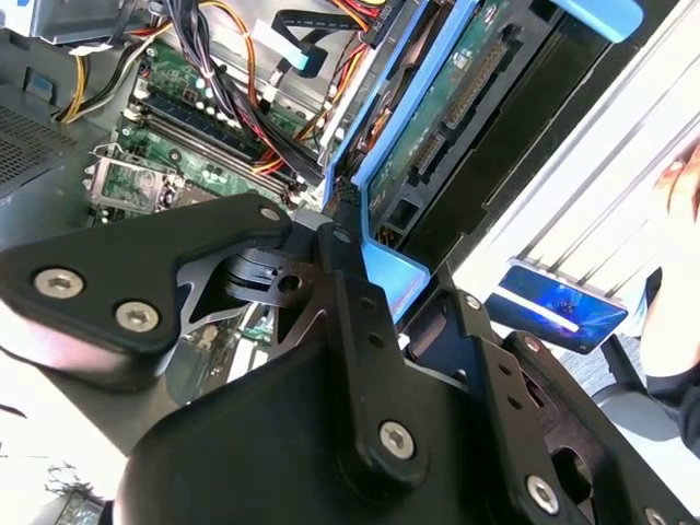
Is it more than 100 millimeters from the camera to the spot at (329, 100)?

Yes.

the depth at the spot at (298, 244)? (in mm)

111

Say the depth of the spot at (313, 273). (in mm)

106

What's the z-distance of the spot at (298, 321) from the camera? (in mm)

103

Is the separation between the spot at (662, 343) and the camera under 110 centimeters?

Yes.

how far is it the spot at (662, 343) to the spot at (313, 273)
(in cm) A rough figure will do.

58

